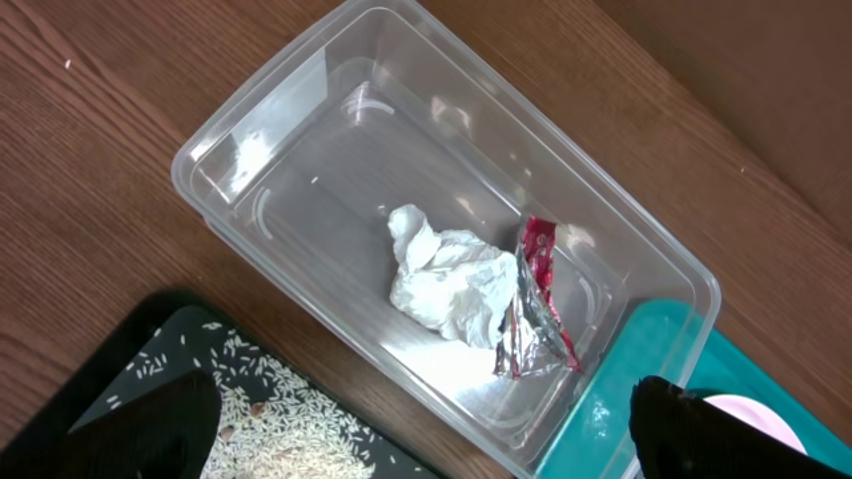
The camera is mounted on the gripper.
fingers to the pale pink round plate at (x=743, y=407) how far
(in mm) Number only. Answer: 422
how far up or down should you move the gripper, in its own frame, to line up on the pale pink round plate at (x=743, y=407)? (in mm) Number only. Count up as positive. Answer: -232
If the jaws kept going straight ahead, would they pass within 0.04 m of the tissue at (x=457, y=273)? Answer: No
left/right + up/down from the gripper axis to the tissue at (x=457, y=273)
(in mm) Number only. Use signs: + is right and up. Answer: [22, -88]
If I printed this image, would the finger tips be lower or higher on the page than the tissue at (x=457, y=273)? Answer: Lower
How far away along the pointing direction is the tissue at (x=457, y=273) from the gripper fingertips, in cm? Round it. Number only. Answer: 20
